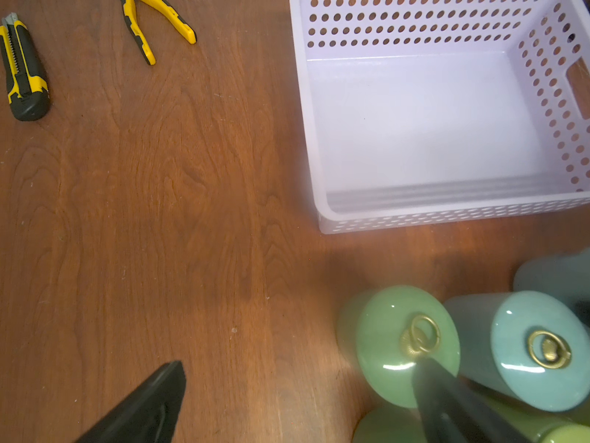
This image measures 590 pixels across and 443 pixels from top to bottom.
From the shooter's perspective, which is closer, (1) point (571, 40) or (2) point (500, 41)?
(1) point (571, 40)

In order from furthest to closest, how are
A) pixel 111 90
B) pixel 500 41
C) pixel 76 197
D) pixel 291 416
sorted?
pixel 500 41
pixel 111 90
pixel 76 197
pixel 291 416

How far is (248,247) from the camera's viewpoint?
0.279 metres

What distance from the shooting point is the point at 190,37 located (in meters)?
0.343

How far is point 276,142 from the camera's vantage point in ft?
1.032

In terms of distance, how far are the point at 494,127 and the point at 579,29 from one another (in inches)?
4.58

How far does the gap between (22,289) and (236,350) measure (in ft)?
0.750

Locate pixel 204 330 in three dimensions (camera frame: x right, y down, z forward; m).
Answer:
(-0.093, 0.105, 0.256)

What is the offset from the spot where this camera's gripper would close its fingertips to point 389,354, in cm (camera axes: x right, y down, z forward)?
(6.4, 3.5, 7.6)

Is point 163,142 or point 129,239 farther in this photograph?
point 163,142

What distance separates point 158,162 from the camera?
30.2 centimetres

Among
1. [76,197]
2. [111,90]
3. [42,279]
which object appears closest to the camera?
[42,279]

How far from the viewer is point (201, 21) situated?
1.185 feet

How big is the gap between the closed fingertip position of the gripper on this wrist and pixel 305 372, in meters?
0.179

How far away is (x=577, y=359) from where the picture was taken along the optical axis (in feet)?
0.573

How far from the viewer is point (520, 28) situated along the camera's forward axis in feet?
1.102

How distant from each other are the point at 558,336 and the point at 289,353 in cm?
21.8

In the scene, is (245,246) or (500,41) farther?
(500,41)

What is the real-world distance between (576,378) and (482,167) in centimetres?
22.4

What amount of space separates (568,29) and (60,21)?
2.156 feet

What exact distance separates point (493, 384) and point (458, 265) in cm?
12.1

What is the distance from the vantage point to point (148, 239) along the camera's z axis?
0.278 metres

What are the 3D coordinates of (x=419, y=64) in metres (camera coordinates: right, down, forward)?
(0.177, -0.209, 0.351)

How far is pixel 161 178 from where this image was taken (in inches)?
11.70

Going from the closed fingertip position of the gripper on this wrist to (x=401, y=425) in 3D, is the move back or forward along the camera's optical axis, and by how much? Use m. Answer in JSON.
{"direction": "forward", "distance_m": 0.106}

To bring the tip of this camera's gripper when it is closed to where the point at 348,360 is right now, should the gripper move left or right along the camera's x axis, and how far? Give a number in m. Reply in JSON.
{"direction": "right", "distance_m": 0.050}

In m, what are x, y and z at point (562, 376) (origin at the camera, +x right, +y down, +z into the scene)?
(0.193, 0.104, 0.171)
